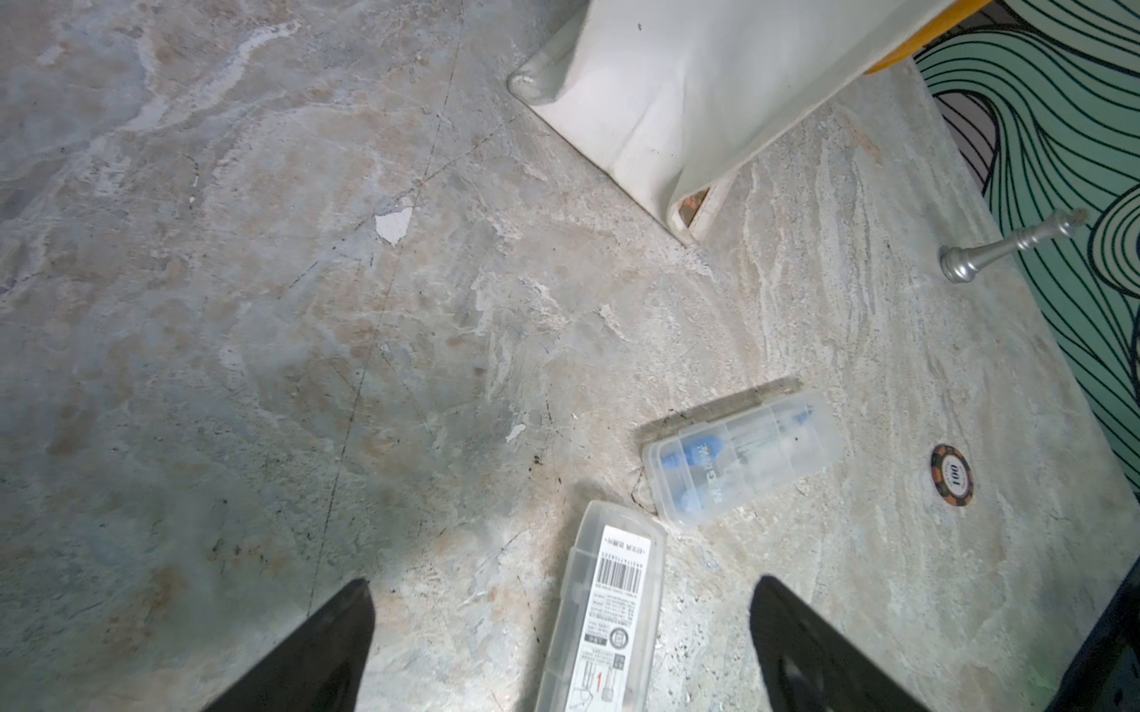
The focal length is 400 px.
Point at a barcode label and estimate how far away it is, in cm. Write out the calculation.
Pixel: (619, 574)
Edges: (598, 569), (641, 580)
Apparent size = sqrt((641 - 598)^2 + (580 - 569)^2) = 44 px
True size ≈ 2.0 cm
Distance from the camera = focal length * true size / apparent size = 400 * 2.0 / 44 = 18.2 cm
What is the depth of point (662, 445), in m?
0.199
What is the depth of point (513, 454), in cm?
19.0
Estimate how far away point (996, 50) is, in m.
0.423
